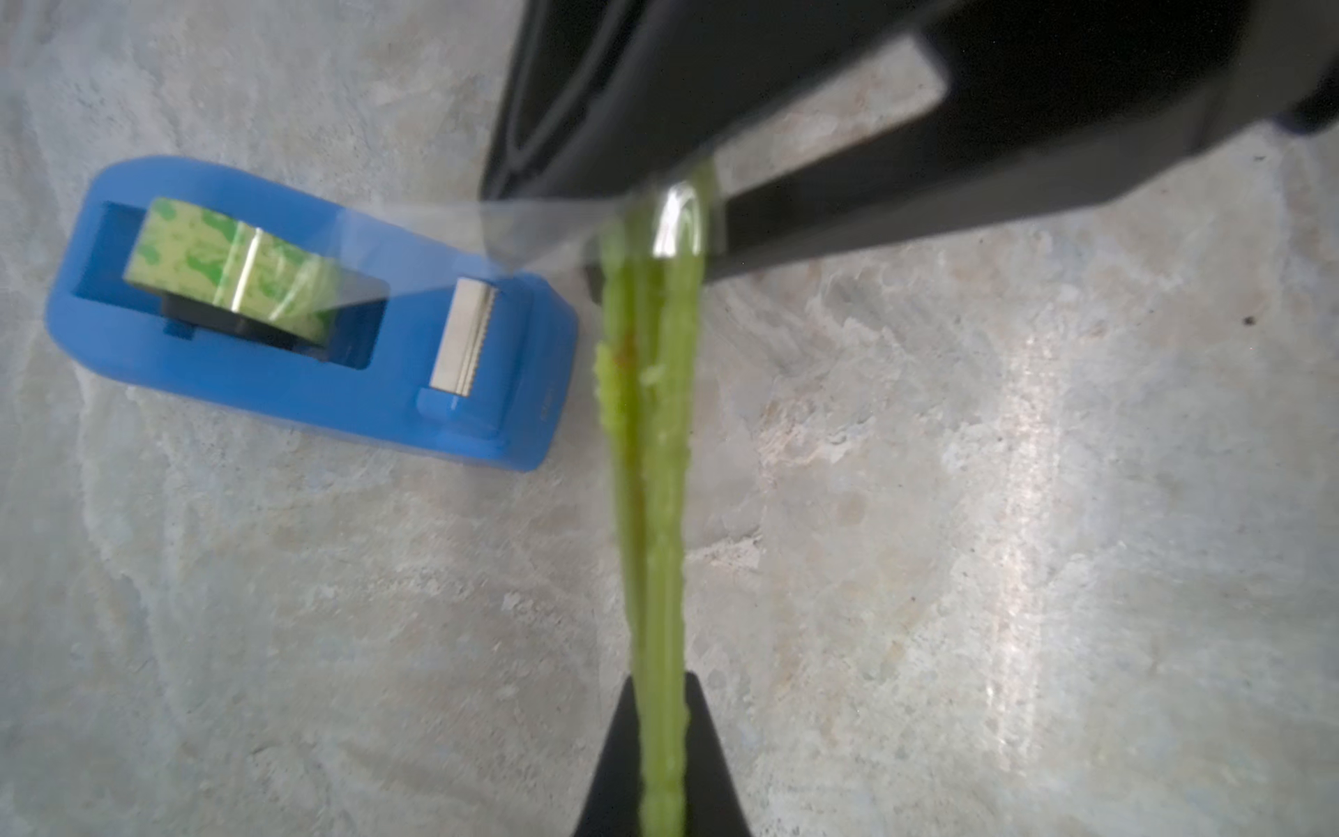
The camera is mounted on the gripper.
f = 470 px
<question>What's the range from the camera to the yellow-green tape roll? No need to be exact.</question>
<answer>99 millimetres</answer>
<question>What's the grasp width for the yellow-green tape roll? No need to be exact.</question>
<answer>18 millimetres</answer>
